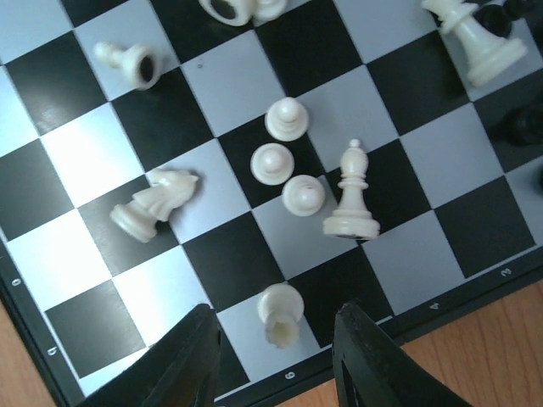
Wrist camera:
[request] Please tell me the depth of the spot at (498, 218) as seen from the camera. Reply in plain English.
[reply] About 131 mm.
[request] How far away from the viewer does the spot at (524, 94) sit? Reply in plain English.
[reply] 129 mm from the camera.
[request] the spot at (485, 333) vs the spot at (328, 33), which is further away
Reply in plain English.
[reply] My answer is the spot at (485, 333).
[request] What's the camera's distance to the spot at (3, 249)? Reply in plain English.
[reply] It's about 133 mm away.
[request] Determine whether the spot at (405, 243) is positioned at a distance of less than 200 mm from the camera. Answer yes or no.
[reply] yes
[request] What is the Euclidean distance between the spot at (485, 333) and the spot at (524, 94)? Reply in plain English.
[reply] Somewhere around 104 mm.
